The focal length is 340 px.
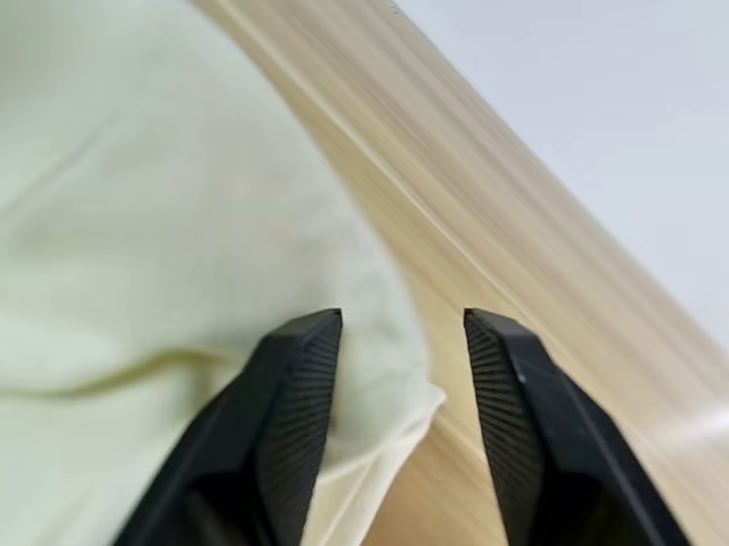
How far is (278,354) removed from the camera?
6.9 cm

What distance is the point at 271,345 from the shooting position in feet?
0.237

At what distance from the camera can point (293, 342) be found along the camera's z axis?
72 millimetres

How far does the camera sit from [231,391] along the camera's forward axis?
2.46 inches

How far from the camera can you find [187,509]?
0.050 metres

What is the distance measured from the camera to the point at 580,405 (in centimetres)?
6.2

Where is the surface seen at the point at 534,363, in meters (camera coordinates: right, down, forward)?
(0.031, 0.014, 0.067)

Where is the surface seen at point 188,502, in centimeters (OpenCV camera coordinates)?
(-2.7, 3.1, 5.0)

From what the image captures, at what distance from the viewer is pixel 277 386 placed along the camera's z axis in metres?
0.063

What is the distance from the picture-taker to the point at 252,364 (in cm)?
6.8

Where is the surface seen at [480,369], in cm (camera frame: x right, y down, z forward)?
(2.6, 1.8, 8.2)

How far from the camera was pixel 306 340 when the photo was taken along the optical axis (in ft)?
0.240
